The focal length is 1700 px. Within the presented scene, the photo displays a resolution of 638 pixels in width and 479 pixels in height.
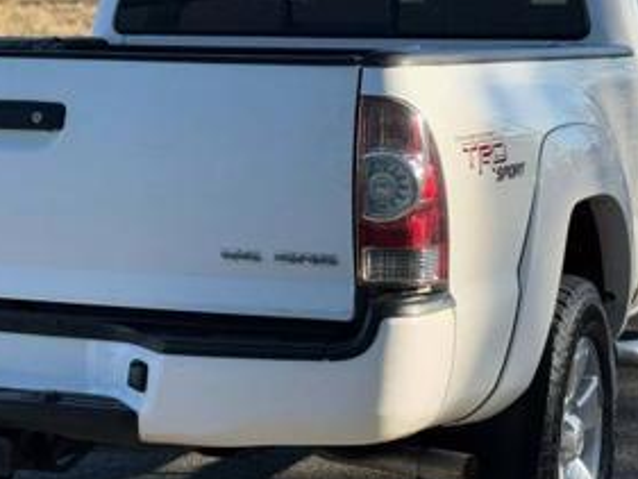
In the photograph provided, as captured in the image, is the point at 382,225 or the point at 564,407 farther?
the point at 564,407

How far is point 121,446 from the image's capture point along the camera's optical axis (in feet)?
13.5

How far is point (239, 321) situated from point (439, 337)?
0.47m

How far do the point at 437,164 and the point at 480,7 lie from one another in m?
1.98

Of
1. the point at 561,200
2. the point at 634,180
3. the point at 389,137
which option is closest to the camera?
the point at 389,137

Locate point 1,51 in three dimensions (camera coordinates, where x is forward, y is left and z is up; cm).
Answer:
(416, 79, 47)

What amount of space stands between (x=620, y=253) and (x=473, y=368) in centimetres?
130

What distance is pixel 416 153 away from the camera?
384 centimetres

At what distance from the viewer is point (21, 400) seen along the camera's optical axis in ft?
13.4

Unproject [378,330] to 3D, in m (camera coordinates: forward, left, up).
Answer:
(3.84, -0.13, -0.20)

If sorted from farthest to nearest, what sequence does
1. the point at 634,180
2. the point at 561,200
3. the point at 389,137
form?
the point at 634,180
the point at 561,200
the point at 389,137

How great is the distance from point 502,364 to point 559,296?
527 millimetres

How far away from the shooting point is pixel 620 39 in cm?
557

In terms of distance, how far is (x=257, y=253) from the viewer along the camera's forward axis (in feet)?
12.9

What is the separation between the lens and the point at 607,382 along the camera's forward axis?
5029mm

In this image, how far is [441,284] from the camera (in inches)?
155

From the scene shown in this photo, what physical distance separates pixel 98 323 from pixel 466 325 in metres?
0.87

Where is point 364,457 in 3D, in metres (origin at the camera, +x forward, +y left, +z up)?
(4.27, -0.11, -0.55)

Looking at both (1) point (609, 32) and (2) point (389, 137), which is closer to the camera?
(2) point (389, 137)

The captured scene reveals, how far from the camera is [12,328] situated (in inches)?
162

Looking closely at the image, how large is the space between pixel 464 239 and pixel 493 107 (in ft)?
1.25

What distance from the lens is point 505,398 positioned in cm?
428

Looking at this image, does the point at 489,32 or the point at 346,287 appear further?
the point at 489,32
